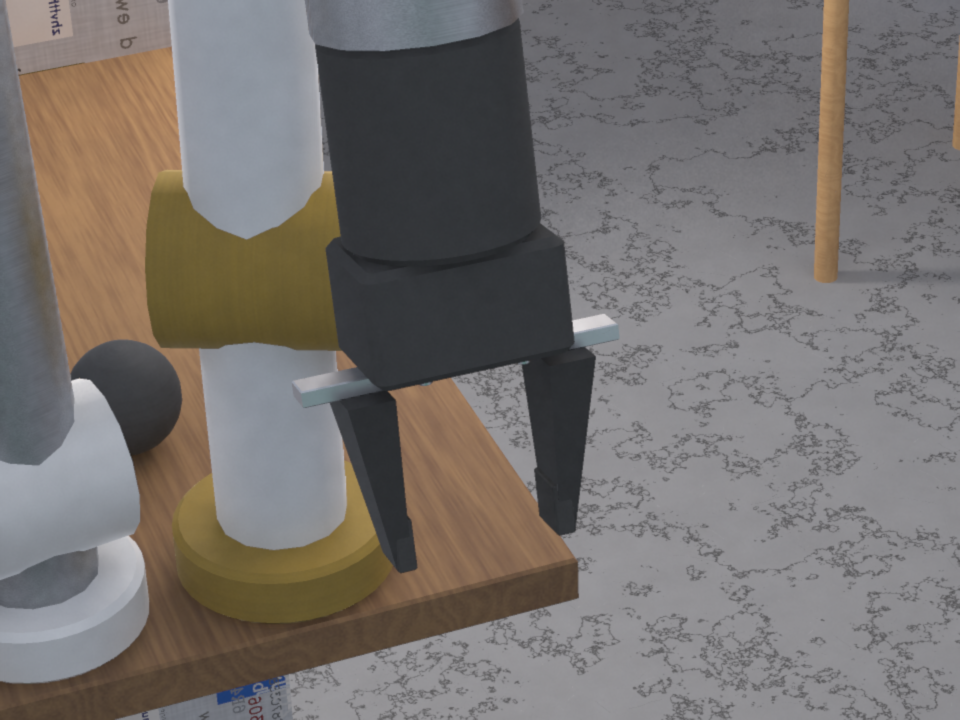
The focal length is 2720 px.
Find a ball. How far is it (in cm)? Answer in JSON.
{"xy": [135, 389], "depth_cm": 160.9}
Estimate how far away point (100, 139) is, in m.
2.00
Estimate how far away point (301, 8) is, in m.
1.37
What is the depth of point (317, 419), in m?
1.47
